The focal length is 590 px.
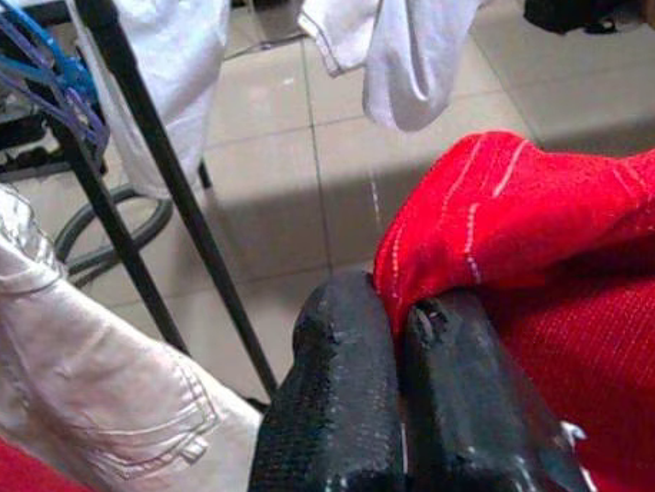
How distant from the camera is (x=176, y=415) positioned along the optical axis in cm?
36.0

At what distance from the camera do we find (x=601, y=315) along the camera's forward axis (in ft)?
0.287

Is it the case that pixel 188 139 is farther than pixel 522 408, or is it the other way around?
pixel 188 139

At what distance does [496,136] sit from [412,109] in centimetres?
53.5

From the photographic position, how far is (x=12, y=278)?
294mm

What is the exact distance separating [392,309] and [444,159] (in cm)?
3.4

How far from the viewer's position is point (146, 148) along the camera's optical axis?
0.623 meters

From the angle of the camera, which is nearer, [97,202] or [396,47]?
[396,47]

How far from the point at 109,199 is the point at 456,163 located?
2.507 feet

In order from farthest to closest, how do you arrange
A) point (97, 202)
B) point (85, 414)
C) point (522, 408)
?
point (97, 202), point (85, 414), point (522, 408)

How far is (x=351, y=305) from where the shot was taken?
77mm

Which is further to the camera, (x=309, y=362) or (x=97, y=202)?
(x=97, y=202)

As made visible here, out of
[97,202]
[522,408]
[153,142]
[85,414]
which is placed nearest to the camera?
[522,408]

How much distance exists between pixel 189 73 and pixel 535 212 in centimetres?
56.2

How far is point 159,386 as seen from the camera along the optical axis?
13.83 inches

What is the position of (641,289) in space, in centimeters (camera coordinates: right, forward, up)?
(4.8, 8.7, -0.7)

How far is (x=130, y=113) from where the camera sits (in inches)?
21.82

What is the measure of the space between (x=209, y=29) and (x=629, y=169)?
552mm

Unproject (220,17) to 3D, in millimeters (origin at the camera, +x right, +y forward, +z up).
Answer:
(-102, 570, 220)

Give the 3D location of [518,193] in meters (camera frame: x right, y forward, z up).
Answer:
(0.028, 0.084, 0.007)

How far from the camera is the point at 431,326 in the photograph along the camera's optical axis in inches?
2.87

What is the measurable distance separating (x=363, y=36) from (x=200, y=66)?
165 millimetres

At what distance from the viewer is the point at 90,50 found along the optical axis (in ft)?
1.732
